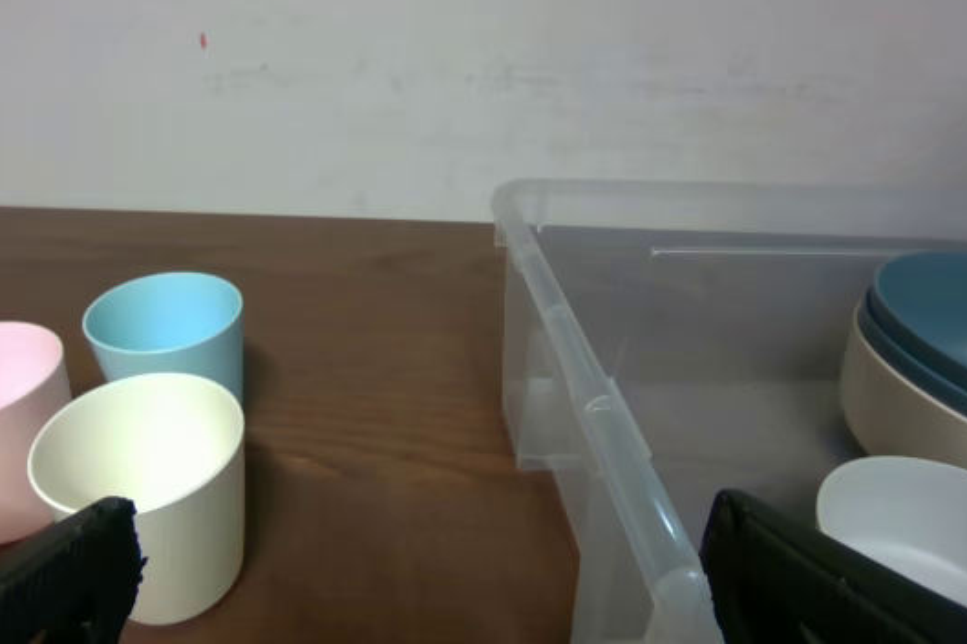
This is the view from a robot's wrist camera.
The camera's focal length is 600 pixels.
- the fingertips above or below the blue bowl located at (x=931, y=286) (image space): below
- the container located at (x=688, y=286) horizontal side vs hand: right
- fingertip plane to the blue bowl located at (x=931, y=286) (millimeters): 250
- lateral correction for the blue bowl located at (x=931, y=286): right
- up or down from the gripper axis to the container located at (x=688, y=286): down
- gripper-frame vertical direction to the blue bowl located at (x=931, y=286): down
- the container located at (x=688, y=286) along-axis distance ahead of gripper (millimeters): 251
